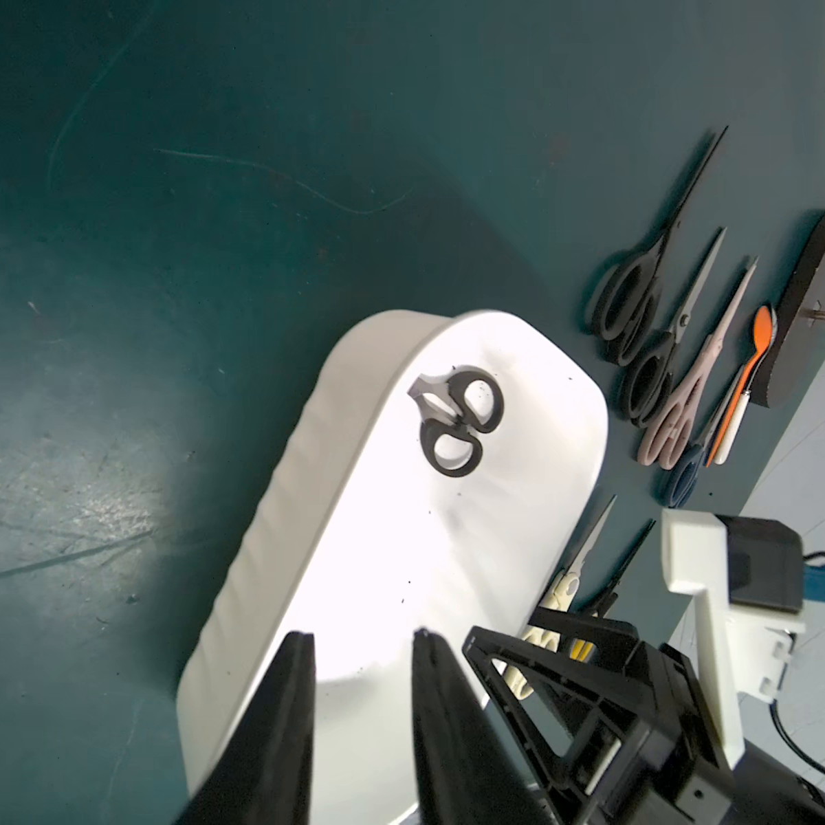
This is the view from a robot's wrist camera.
Horizontally in the camera view, the space between the black scissors near <618, 313> and the black-handled scissors near <463, 405> lies on which side of the black scissors near <618, 313>, right or left?
Left
Someone behind the camera has a finger on the black scissors near <618, 313>. Should I tell them to slide it right or left to reach the black-handled scissors near <463, 405>?
Left
